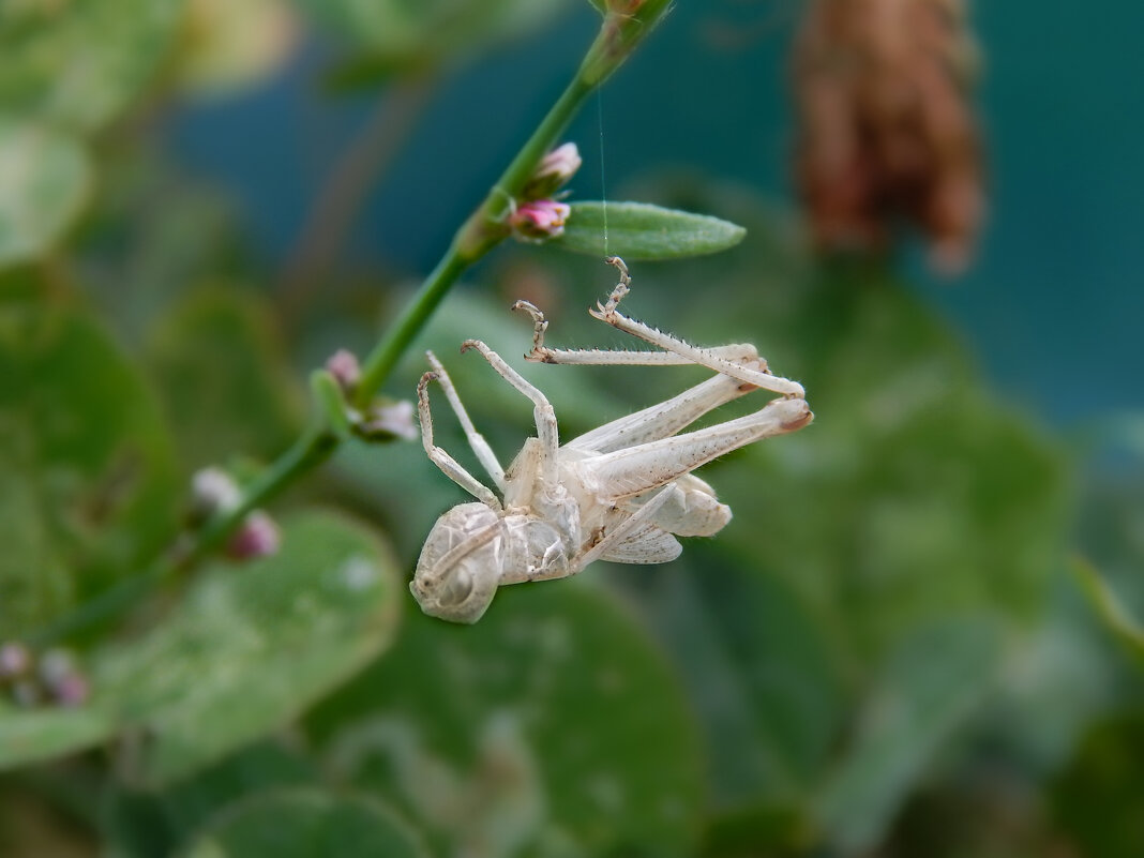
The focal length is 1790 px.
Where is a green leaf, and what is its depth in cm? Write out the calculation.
Pixel: (251, 648)
Endpoints: (124, 746), (388, 552)
Apparent span = √((388 − 124)² + (746 − 552)²) = 328 px
Real span ≈ 1.9 cm
Distance from the camera = focal length × real span ÷ apparent span = 1790 × 1.9 ÷ 328 = 10.4 cm
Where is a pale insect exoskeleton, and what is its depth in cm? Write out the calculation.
Pixel: (591, 470)
Endpoints: (409, 587), (770, 374)
Apparent span = √((770 − 409)² + (587 − 374)²) = 419 px
Real span ≈ 2.1 cm
Distance from the camera = focal length × real span ÷ apparent span = 1790 × 2.1 ÷ 419 = 9.0 cm
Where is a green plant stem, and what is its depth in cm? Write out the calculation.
Pixel: (376, 358)
Endpoints: (51, 642), (628, 47)
Apparent span = √((628 − 51)² + (642 − 47)²) = 829 px
Real span ≈ 3.9 cm
Distance from the camera = focal length × real span ÷ apparent span = 1790 × 3.9 ÷ 829 = 8.4 cm
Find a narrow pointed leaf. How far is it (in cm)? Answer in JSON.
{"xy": [644, 232], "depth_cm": 8.0}
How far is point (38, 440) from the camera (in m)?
0.117
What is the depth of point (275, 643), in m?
0.105
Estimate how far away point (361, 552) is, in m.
0.107
